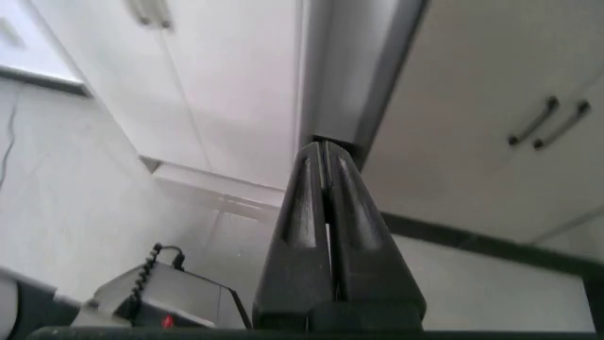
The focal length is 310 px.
**Question:** What's the straight distance from the point at 34,255 over to the point at 23,254? (Unit: metres) No need to be exact. Leave out the unit.
**Answer:** 0.04

**Question:** What's the depth of the point at 23,254 in this frame? (Unit: metres) No need to be exact. Leave out the unit.
**Answer:** 0.99

**Question:** what depth is the point at 34,255 at
(Unit: metres) No need to be exact. Leave out the unit.
**Answer:** 0.99

